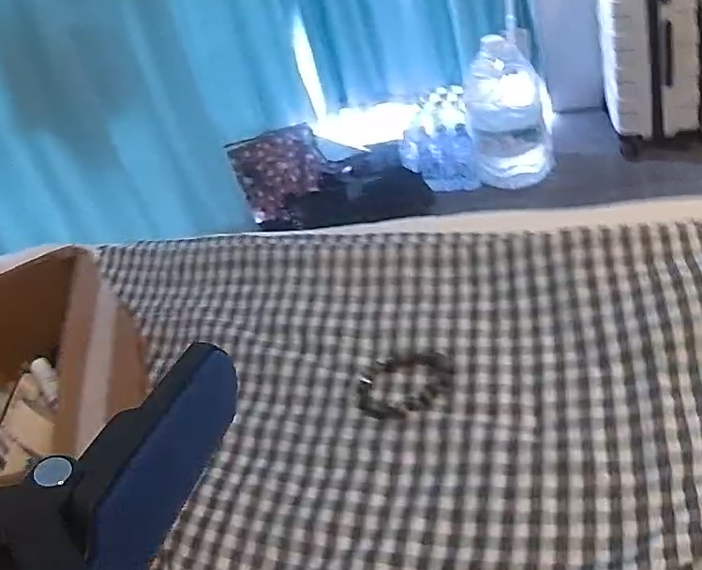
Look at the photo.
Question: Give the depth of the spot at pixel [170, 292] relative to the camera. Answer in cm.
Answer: Approximately 67.2 cm.

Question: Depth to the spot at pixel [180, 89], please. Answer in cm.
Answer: The camera is 145.1 cm from the spot at pixel [180, 89].

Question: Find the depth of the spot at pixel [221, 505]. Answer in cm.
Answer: Around 45.6 cm.

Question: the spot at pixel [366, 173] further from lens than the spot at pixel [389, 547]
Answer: yes

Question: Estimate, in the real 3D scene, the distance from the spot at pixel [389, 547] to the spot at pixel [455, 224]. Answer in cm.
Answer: roughly 34.8 cm

